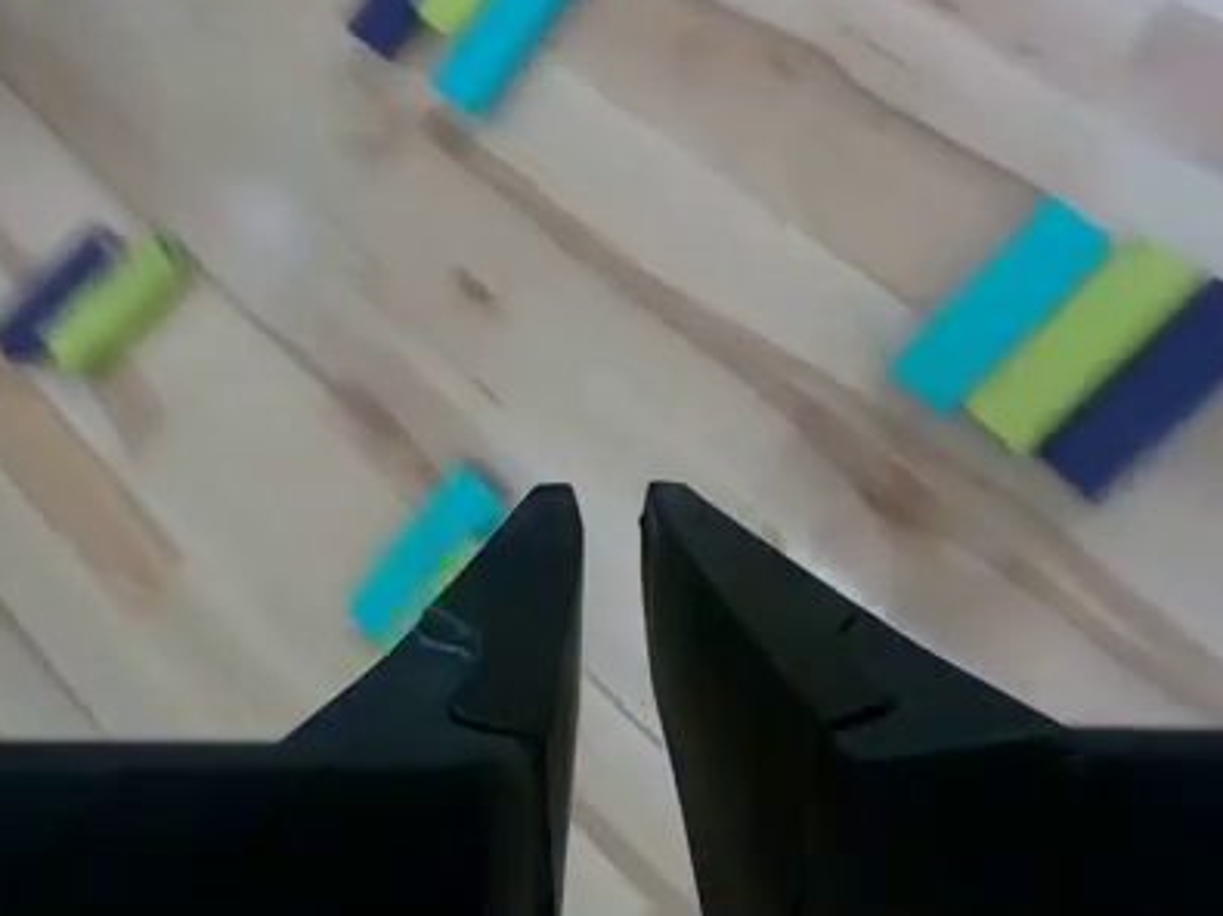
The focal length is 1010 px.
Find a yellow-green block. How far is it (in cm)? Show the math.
Pixel: (1147, 280)
Edges: (993, 431), (1171, 254)
Apparent size = √((1171 − 993)² + (431 − 254)²) = 251 px
True size ≈ 7.6 cm
Distance from the camera = focal length × true size / apparent size = 1010 × 7.6 / 251 = 30.6 cm
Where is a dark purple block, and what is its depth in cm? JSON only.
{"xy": [385, 20], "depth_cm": 42.1}
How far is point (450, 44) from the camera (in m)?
0.42
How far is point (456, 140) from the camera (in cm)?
41.8
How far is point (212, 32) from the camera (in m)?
0.47
